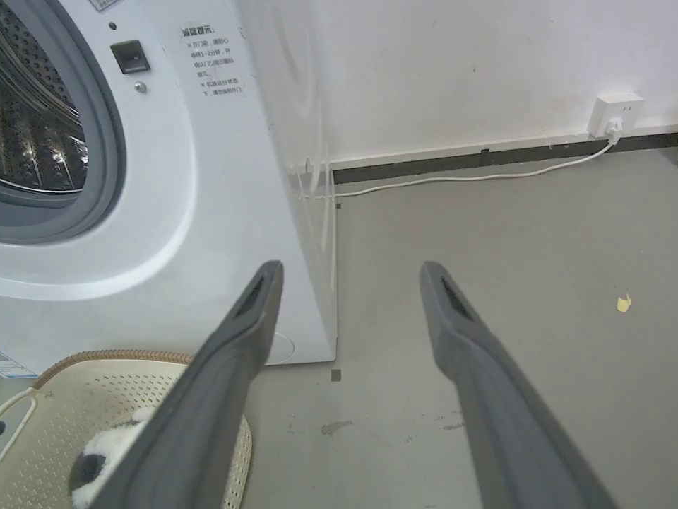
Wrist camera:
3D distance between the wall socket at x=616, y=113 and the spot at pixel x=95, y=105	0.998 m
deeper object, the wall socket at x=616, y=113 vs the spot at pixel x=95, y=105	the wall socket at x=616, y=113
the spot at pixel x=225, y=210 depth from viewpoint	0.332 m
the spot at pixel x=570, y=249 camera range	0.674 m
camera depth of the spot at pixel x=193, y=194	0.321 m
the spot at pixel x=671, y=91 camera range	0.760 m
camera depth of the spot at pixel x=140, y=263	0.408 m
